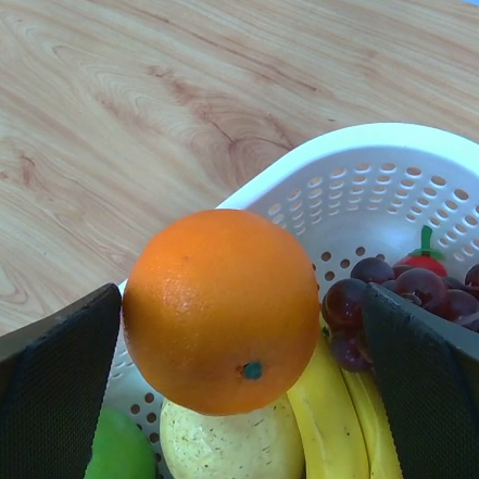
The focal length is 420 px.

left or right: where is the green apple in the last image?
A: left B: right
A
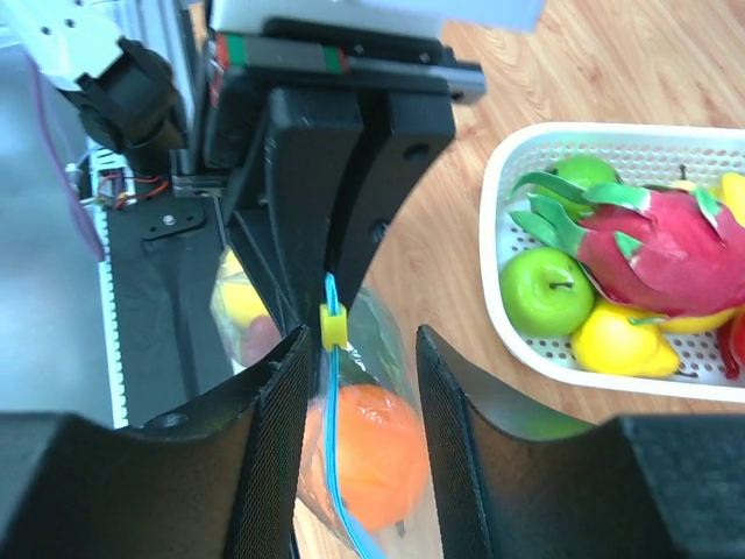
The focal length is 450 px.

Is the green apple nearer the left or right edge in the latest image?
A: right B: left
A
